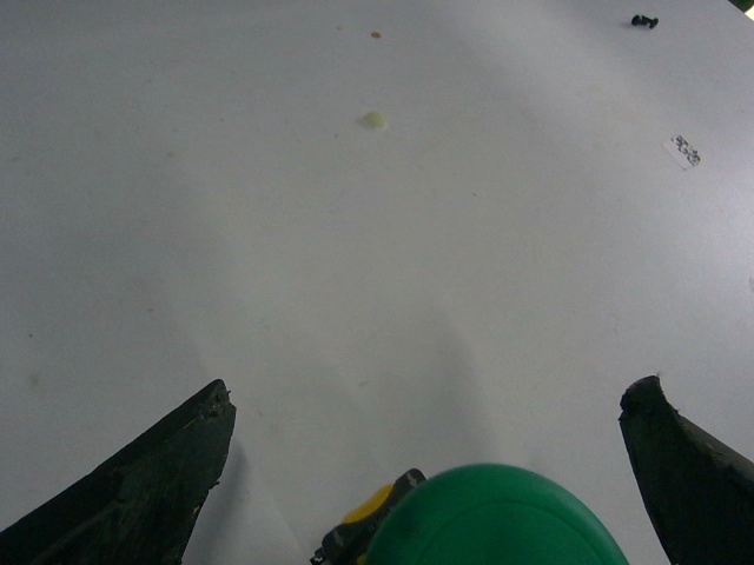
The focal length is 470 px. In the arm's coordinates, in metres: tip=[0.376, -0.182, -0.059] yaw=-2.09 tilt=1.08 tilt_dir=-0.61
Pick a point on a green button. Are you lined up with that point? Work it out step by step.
Green button: at (495, 518)
Going straight down, the gripper lands at: (393, 444)
Error right in the picture: about 0.003 m
Error up in the picture: about -0.025 m
Picture right, in the arm's axes = (cos(yaw), sin(yaw)) = (cos(-2.09), sin(-2.09)) = (-0.496, -0.868)
Picture up, in the arm's axes = (-sin(yaw), cos(yaw)) = (0.868, -0.496)
Move = error right * picture right + error up * picture up = 0.003 * (-0.496, -0.868) + (-0.025) * (0.868, -0.496) = (-0.023, 0.010) m
New position = tip + move = (0.376, -0.182) + (-0.023, 0.010) = (0.353, -0.172) m
Length of the move = sqrt((-0.023)^2 + 0.010^2) = 0.025 m
Lined up (within 0.02 m)? 0.025 >= 0.02, so no
